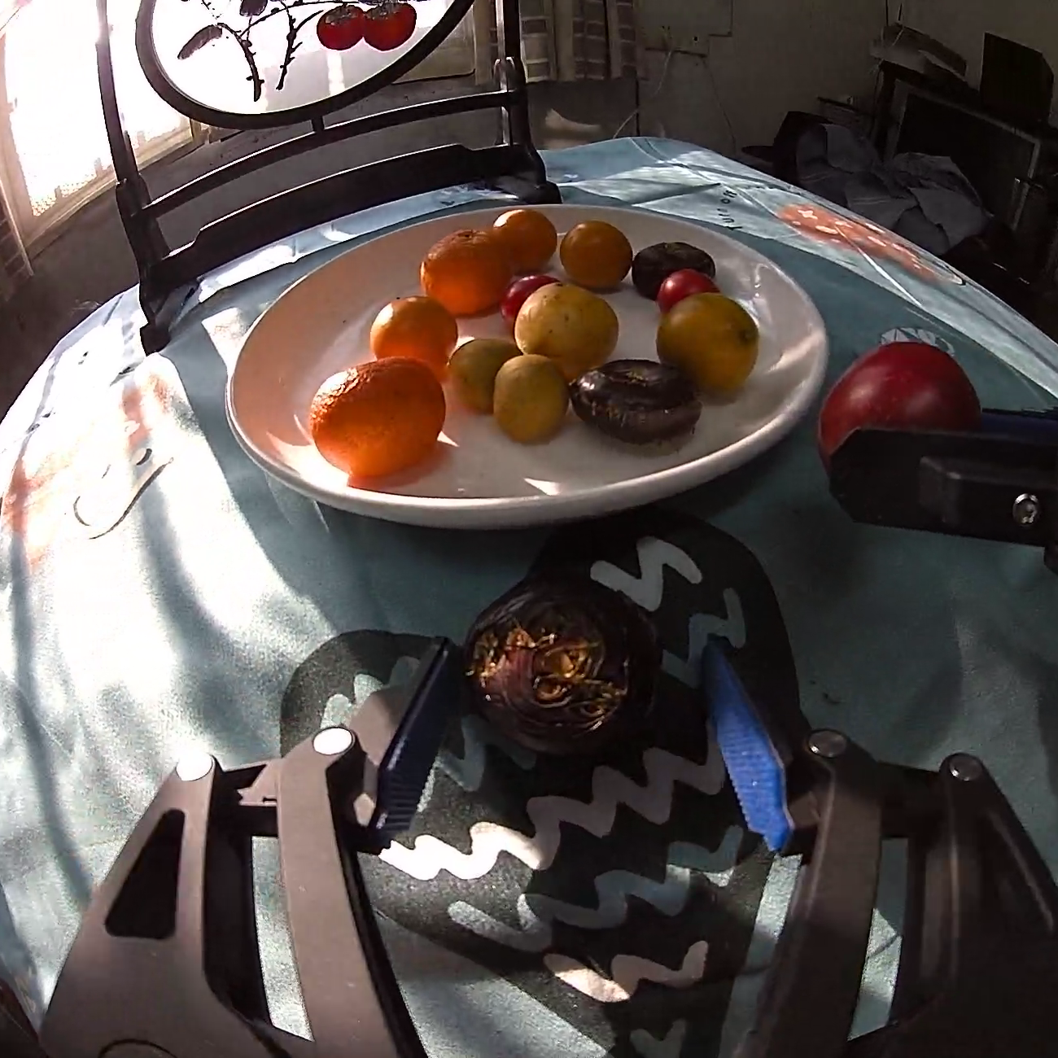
> From the camera's view, to catch the small yellow fruit at (707, 336) before it topples sideways into the red tomato at (906, 383), put the support on its left or right side?
right
> On the horizontal interval spanning the centers of the red tomato at (906, 383) and the small yellow fruit at (707, 336), which end, left or right, is the red tomato at (906, 383) at?
right
> Does a band rising from the image's bottom edge touch the dark wrinkled fruit at (562, 659) before it touches the red tomato at (906, 383)?
yes
